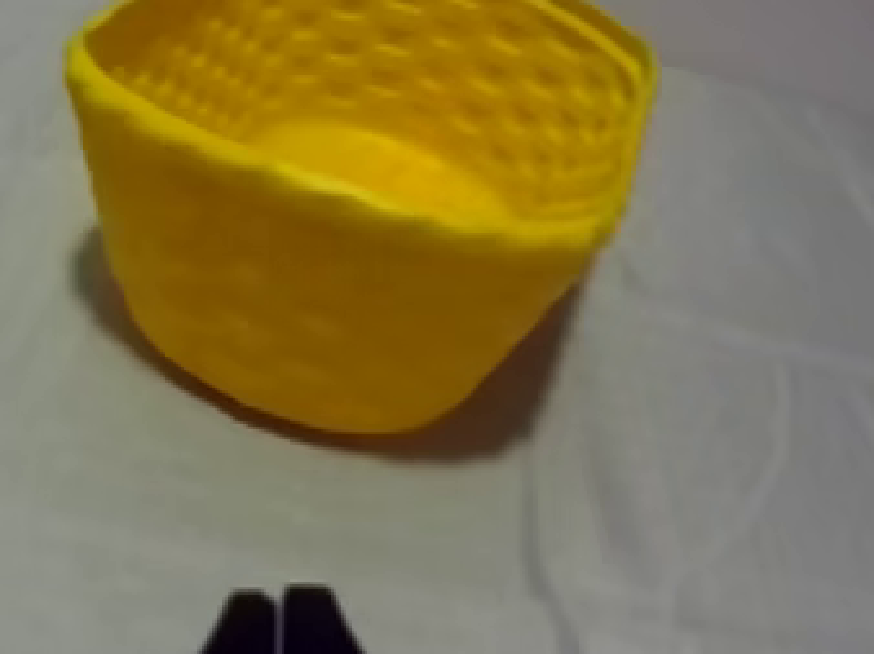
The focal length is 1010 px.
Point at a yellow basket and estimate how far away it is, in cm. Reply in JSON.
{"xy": [365, 104], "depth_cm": 46.4}
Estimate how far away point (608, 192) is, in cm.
29.7
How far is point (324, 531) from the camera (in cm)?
31.8
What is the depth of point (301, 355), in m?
0.311
